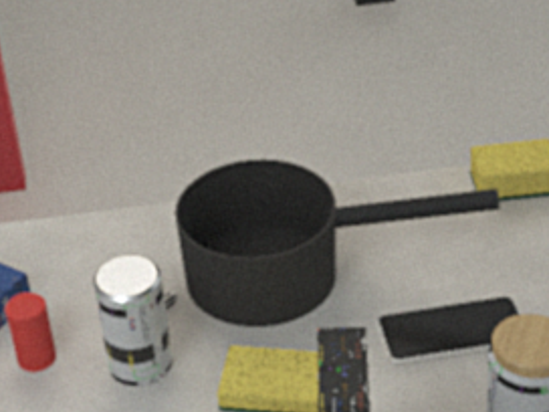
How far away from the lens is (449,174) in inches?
65.42

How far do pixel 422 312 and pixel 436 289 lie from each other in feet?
0.155

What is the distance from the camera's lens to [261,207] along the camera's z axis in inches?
62.30

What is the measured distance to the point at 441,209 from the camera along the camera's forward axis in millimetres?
1439

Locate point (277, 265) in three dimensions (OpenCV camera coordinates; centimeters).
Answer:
(0.3, 6.0, 142.4)

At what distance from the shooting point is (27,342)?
141.3 cm

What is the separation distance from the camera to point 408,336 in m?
1.440

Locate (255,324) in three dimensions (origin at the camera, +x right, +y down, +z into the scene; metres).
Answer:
(-0.020, 0.123, 1.472)

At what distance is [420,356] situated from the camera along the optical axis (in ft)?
4.648

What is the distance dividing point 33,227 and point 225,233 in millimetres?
228

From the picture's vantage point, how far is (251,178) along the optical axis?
1.559 metres

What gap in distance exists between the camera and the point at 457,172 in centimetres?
166.4

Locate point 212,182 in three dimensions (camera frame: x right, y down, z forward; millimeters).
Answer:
(-68, -26, 1543)

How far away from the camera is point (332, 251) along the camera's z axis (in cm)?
148.0
